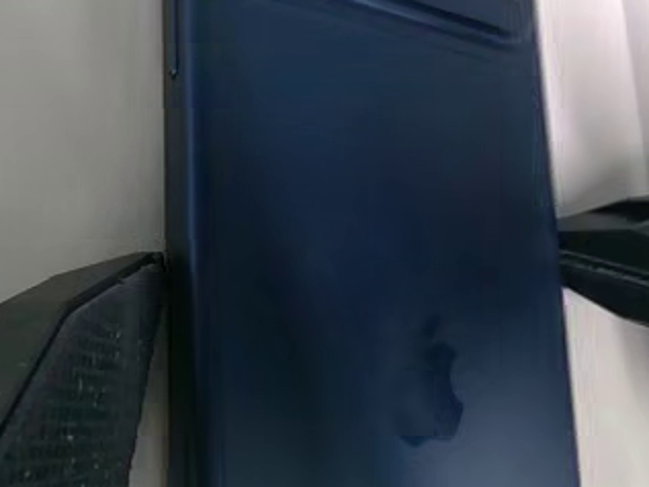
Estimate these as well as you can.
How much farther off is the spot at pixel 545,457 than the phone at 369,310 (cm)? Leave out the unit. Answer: 2.6
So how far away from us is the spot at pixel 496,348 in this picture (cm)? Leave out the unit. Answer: 12.9
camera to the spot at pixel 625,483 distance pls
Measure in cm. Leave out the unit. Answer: 16.6
